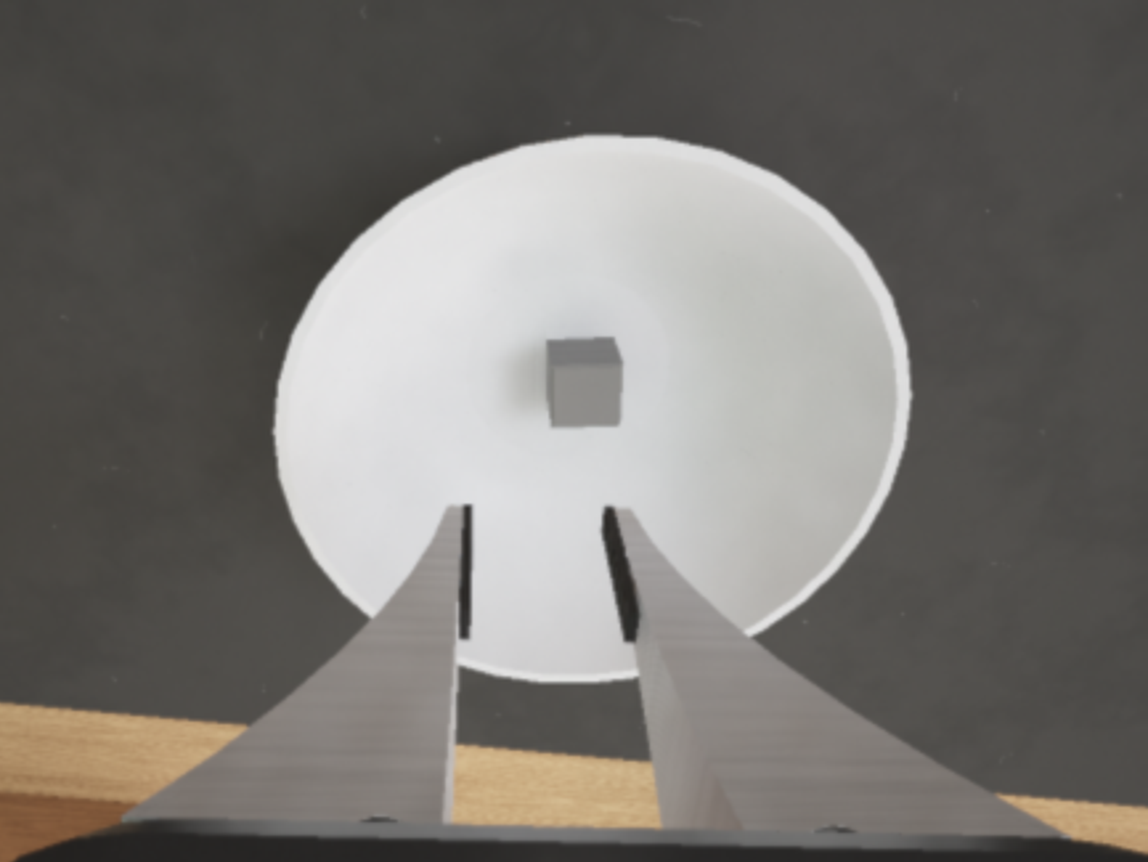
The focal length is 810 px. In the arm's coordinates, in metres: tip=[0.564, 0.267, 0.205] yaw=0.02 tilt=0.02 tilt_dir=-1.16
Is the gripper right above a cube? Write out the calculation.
Cube: pixel (584, 383)
Where the gripper would land: (511, 274)
Error right in the picture ~ 0.021 m
Error up in the picture ~ -0.026 m
Picture right, in the arm's axes = (cos(yaw), sin(yaw)) = (cos(0.02), sin(0.02)) = (1.000, 0.020)
Picture up, in the arm's axes = (-sin(yaw), cos(yaw)) = (-0.020, 1.000)
Move = error right * picture right + error up * picture up = 0.021 * (1.000, 0.020) + (-0.026) * (-0.020, 1.000) = (0.022, -0.026) m
Target = tip + move = (0.564, 0.267) + (0.022, -0.026) = (0.586, 0.241) m
Length of the move = sqrt(0.022**2 + (-0.026)**2) = 0.034 m
Lined up (within 0.02 m)? 0.034 >= 0.02, so no
